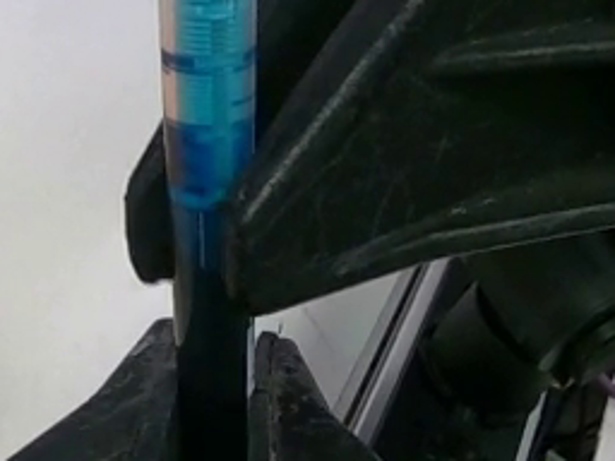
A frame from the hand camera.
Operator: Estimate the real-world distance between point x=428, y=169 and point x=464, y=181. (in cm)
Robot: 0.7 centimeters
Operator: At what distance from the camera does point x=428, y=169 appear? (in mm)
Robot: 115 millimeters
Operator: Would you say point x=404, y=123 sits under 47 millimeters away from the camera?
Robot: no
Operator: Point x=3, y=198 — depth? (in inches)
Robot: 18.9 inches
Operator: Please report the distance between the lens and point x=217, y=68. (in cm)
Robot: 9.7 centimeters
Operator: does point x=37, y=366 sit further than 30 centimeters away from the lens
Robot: yes
